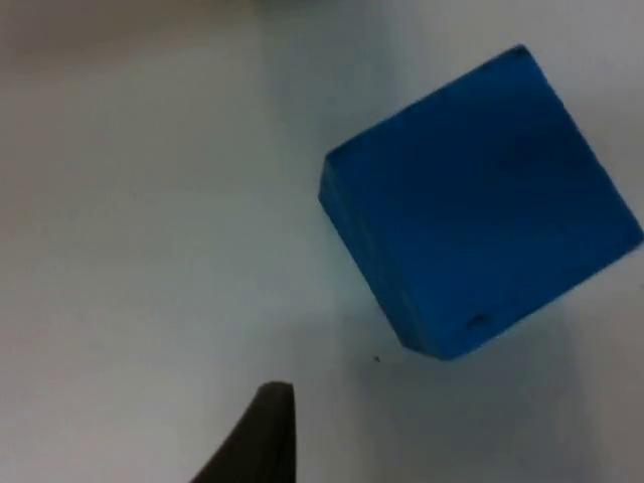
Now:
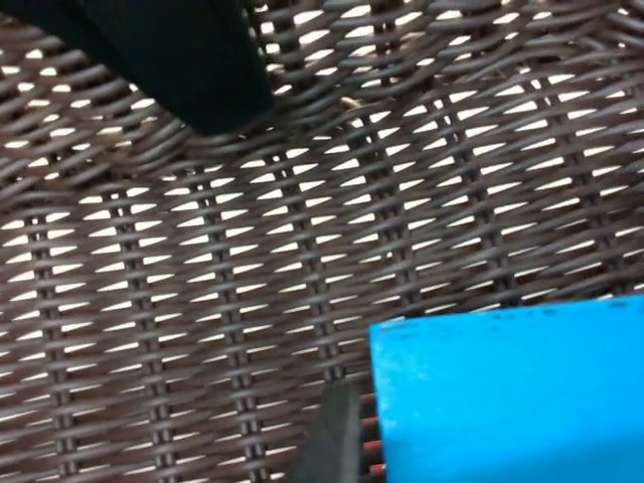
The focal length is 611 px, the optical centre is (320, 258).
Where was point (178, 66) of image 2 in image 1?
out of view
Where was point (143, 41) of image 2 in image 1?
out of view
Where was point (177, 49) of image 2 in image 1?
out of view
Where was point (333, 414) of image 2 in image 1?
on the gripper
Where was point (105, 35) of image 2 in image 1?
out of view
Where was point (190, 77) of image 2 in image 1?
out of view
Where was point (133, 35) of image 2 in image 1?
out of view
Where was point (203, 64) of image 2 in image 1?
out of view
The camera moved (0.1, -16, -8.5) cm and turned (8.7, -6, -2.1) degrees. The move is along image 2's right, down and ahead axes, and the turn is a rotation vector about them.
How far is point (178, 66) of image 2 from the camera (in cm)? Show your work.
Match in image 1: out of view, so can't triangulate
Depth by eye ≈ 15.9 cm
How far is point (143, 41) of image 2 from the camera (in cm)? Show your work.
Match in image 1: out of view, so can't triangulate
Depth by eye ≈ 15.1 cm
